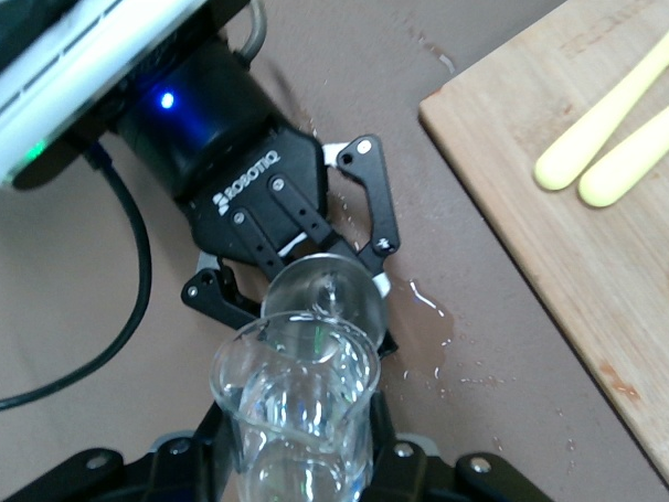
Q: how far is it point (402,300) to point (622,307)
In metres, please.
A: 0.122 metres.
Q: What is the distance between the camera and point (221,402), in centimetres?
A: 13.3 centimetres.
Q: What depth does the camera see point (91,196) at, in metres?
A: 0.333 metres.
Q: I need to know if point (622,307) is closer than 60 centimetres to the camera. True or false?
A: True.
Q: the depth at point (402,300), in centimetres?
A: 27.6 centimetres.
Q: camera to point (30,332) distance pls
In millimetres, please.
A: 337 millimetres.
